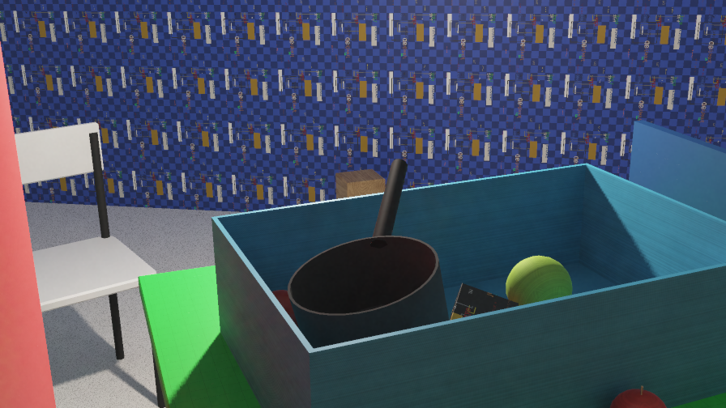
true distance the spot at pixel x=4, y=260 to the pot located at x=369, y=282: 41 centimetres.
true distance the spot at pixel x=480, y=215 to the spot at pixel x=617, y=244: 21 centimetres.
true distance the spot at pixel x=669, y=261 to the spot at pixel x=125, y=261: 188 centimetres.
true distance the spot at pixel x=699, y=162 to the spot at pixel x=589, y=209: 26 centimetres.
